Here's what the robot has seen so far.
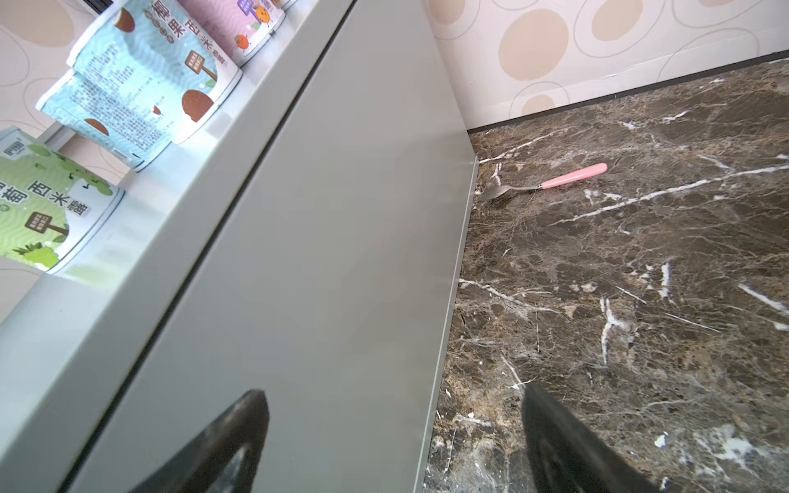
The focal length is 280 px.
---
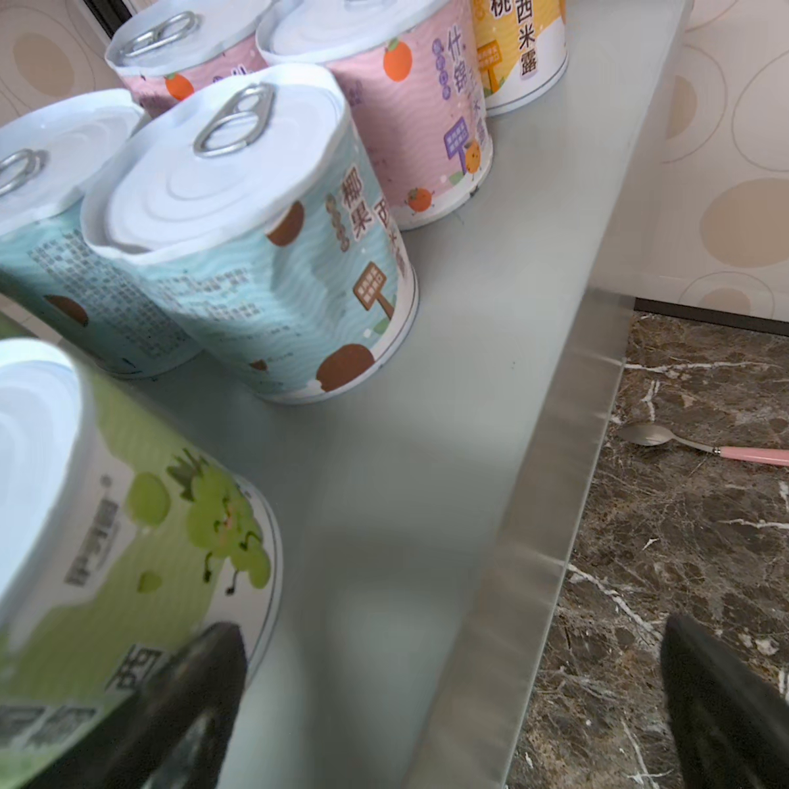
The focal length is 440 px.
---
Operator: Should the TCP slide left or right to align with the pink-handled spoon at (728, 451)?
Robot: right
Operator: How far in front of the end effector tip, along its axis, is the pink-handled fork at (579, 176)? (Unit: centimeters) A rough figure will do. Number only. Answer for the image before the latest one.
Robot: 34
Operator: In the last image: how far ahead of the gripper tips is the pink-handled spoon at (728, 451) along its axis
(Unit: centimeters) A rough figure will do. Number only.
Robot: 31
